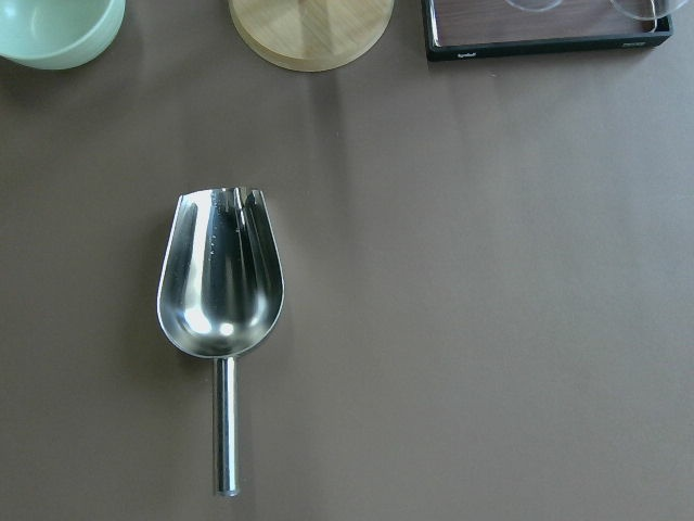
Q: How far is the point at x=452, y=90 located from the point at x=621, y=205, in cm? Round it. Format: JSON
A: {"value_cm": 17}
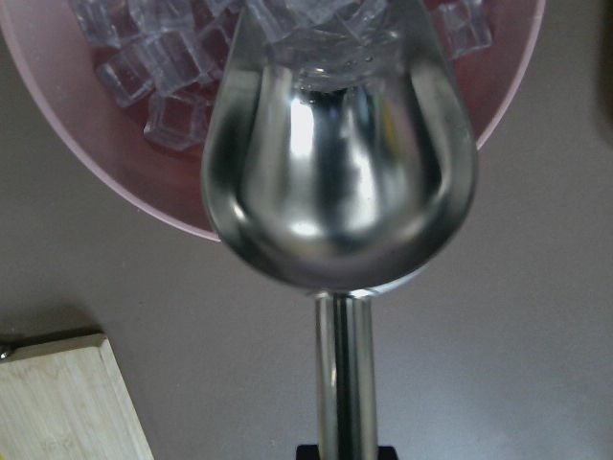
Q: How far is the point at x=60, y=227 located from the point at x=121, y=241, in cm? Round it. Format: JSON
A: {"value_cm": 4}
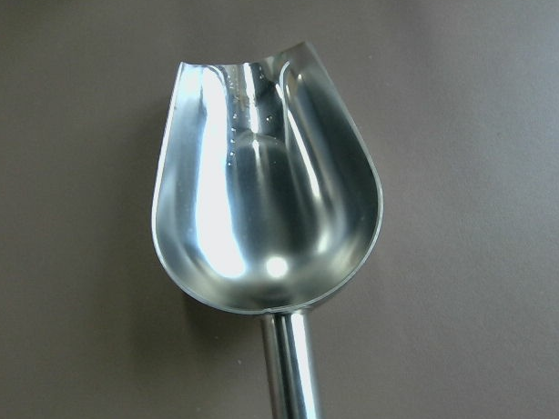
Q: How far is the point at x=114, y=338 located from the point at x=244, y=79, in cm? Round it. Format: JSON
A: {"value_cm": 14}
